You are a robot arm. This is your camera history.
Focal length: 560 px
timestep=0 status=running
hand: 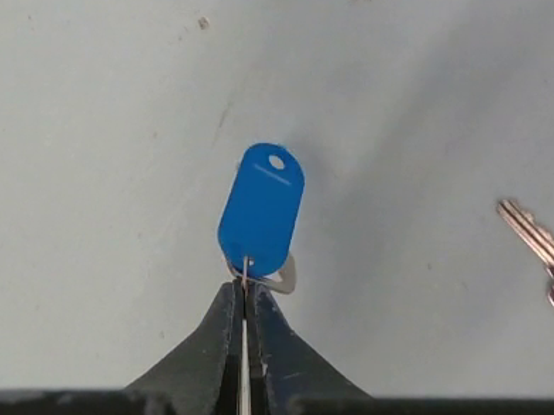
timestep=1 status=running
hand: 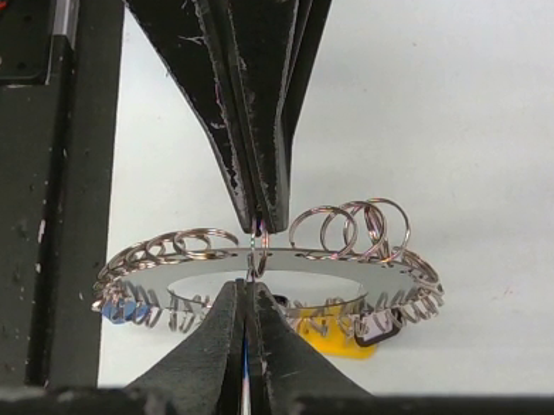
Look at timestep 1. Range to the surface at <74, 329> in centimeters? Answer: 33.9
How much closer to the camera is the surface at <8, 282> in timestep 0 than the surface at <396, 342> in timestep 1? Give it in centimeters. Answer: 11.1
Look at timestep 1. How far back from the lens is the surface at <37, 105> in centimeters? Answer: 38.1
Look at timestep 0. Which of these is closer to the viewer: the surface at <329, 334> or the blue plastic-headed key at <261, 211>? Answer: blue plastic-headed key at <261, 211>
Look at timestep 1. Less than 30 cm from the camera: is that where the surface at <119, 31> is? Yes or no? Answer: no
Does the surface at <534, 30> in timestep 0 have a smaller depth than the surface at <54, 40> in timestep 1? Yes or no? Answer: yes
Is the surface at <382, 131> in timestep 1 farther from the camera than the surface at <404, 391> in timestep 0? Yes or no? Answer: yes
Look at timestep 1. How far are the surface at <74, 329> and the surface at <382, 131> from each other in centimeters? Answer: 24.5
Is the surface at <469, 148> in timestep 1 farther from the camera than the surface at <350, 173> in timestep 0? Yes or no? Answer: yes
